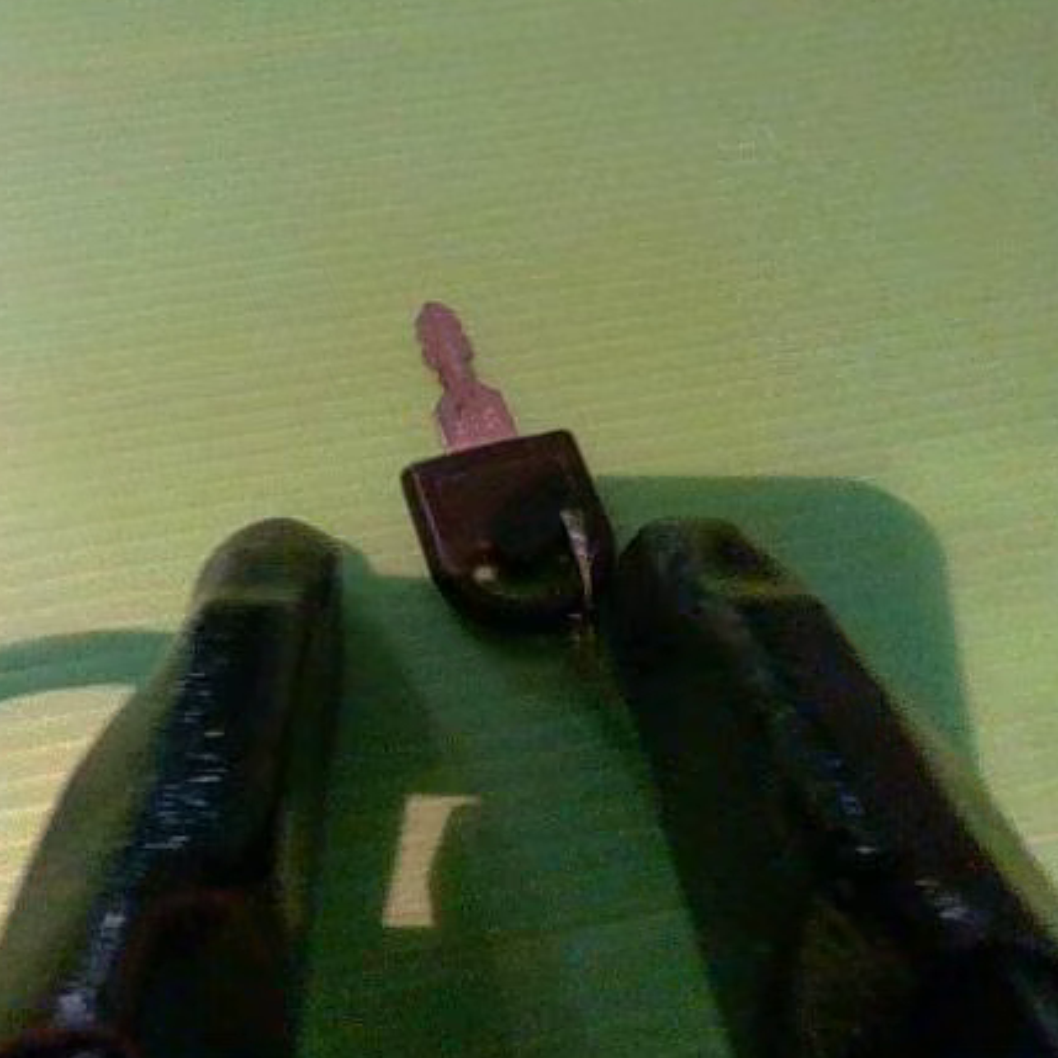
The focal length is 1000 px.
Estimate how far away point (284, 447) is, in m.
0.118
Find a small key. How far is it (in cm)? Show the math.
Pixel: (499, 519)
Endpoints: (407, 502), (571, 434)
Size in pixels = √((571 − 407)² + (502 − 434)²) = 178 px
True size ≈ 2.1 cm
Depth = focal length × true size ÷ size in pixels = 1000 × 2.1 ÷ 178 = 11.8 cm
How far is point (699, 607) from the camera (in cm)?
8.2
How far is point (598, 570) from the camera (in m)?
0.107
